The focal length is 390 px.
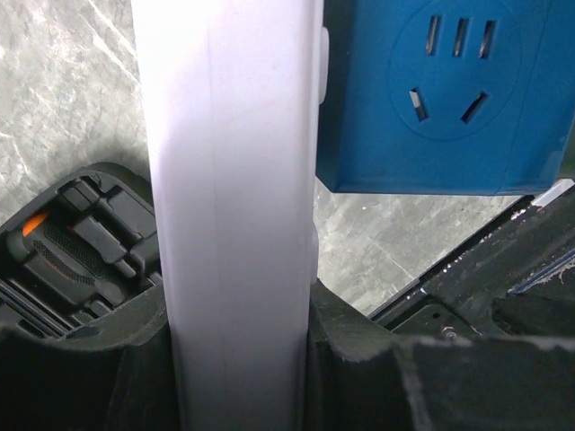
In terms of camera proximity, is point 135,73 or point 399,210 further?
point 399,210

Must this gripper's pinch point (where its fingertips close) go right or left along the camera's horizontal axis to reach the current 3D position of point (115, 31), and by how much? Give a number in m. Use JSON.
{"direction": "left", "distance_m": 0.092}

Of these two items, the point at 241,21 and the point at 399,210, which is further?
the point at 399,210

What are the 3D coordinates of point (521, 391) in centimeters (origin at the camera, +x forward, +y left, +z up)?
(3.3, -1.9, -1.5)

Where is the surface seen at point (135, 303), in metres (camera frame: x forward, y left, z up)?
(0.094, 0.038, -0.022)

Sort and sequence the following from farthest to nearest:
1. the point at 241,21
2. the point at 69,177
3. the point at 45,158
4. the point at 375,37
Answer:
1. the point at 45,158
2. the point at 69,177
3. the point at 375,37
4. the point at 241,21

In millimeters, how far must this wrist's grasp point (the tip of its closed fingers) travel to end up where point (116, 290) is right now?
192

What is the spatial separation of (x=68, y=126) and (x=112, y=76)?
50 mm

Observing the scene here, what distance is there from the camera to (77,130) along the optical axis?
0.262 meters

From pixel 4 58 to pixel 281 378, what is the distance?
0.273 metres

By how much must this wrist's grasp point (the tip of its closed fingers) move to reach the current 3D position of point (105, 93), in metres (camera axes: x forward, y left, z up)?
(0.101, 0.106, 0.099)

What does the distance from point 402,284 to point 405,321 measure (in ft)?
0.120

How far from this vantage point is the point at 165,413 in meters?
0.084

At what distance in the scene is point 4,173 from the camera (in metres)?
0.276

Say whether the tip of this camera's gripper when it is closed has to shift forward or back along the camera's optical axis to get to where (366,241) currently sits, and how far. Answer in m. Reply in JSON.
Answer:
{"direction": "forward", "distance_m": 0.161}

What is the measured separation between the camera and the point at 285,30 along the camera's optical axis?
62 millimetres

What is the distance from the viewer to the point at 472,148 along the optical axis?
0.095m

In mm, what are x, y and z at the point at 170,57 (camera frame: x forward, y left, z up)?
(62, 19, 26)

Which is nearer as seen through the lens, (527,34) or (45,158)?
(527,34)

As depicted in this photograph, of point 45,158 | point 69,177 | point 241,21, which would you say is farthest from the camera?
point 45,158

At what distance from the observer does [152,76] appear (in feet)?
0.208

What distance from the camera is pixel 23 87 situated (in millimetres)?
247

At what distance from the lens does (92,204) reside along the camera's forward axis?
27.5 cm

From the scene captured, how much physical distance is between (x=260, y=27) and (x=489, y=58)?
57 millimetres

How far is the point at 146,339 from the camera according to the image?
0.232ft

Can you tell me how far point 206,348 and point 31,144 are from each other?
0.851ft

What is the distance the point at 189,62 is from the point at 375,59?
43 millimetres
